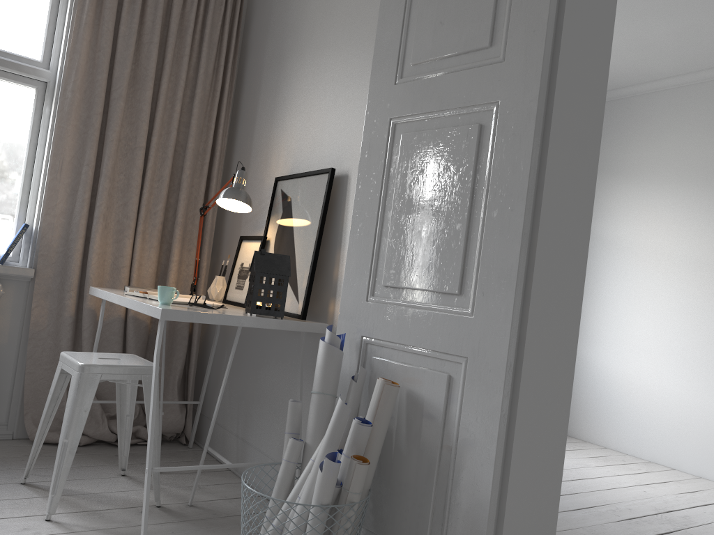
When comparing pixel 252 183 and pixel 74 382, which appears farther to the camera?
pixel 252 183

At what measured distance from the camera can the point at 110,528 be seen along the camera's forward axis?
83.4 inches

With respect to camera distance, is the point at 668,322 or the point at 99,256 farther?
the point at 668,322

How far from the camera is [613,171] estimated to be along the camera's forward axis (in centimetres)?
492

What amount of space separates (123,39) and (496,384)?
2.56 metres

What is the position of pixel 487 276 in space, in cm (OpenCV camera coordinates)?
(35, 3, 168)

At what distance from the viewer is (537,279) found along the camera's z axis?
165cm

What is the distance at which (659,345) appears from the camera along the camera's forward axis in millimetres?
4425

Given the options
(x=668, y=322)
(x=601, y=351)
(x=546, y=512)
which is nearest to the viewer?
(x=546, y=512)

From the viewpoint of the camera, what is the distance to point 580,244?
175cm

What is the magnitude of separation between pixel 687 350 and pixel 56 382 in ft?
12.9

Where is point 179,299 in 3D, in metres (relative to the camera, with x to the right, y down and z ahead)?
(-0.71, 0.13, 2.46)

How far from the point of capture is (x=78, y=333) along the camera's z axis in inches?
120

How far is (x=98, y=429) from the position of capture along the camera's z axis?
2995 mm

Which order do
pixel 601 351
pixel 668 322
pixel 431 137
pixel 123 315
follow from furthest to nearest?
pixel 601 351 > pixel 668 322 > pixel 123 315 > pixel 431 137

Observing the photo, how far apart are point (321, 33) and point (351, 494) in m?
2.03

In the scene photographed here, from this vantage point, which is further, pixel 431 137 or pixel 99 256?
pixel 99 256

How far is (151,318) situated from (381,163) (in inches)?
70.9

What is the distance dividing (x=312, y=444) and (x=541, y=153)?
1077mm

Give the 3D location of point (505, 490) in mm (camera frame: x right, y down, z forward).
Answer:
(389, 590, 1622)

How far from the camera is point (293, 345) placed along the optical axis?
2621 mm

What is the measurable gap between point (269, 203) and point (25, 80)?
1354mm

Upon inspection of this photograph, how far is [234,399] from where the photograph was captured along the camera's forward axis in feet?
9.91
